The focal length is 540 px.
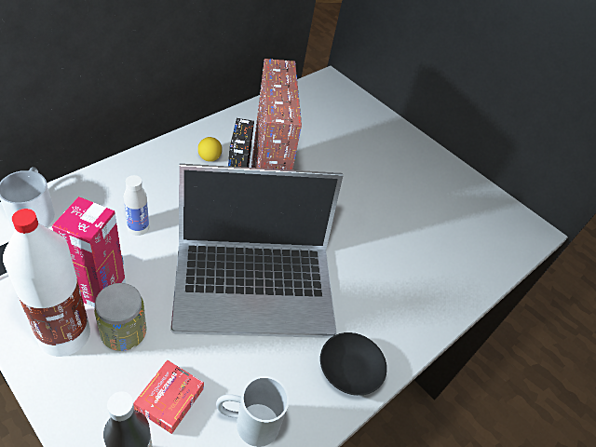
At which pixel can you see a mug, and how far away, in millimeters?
[26,191], 1080 millimeters

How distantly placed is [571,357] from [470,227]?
1.253 metres

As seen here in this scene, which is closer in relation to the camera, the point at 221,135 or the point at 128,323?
the point at 128,323

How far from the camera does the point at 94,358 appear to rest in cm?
90.7

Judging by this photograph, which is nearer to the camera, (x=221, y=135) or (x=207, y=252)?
(x=207, y=252)

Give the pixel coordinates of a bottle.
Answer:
(47, 285)

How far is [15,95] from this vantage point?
1.095 m

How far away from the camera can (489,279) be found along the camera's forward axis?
1.160 metres

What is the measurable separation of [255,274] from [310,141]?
449 mm

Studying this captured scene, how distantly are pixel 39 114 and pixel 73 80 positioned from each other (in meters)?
0.104

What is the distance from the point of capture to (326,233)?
3.615 ft

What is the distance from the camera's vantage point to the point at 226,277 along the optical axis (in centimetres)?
104.5

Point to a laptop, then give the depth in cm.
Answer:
[254, 251], 109.4 cm

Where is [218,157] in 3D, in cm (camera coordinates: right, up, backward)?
(-18.5, 15.2, -124.7)

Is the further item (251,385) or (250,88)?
(250,88)

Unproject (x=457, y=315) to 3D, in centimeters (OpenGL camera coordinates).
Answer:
(31.5, -18.1, -108.8)

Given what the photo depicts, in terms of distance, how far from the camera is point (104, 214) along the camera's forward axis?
0.849m

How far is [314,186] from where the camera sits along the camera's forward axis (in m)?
1.026

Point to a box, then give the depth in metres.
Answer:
[92,246], 0.827 metres

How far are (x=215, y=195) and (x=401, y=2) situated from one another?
0.705 m

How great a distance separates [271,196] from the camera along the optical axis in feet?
3.382
